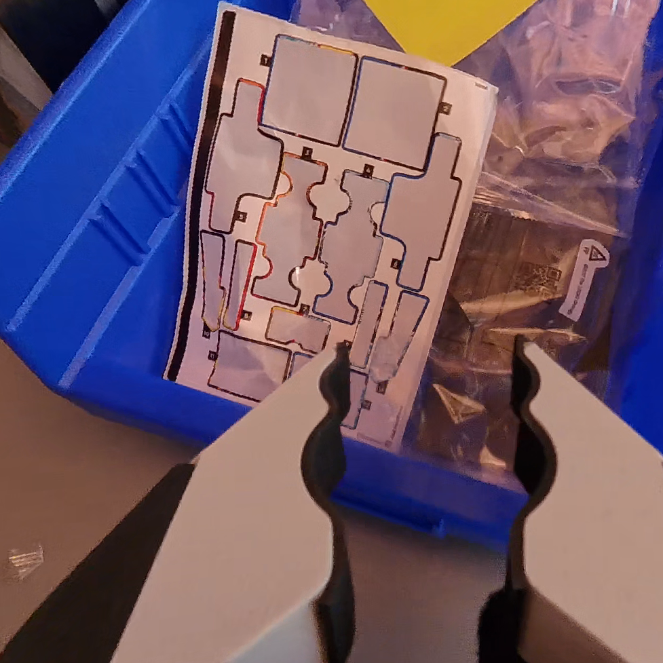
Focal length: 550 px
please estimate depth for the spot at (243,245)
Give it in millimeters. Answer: 224 millimeters or so.
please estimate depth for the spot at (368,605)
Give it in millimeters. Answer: 194 millimeters or so.
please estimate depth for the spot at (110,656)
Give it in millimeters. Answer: 64 millimeters or so.
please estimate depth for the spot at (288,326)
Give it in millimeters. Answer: 226 millimeters or so.
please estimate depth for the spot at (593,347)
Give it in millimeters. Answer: 215 millimeters or so.
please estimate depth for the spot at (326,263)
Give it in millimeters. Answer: 223 millimeters or so.
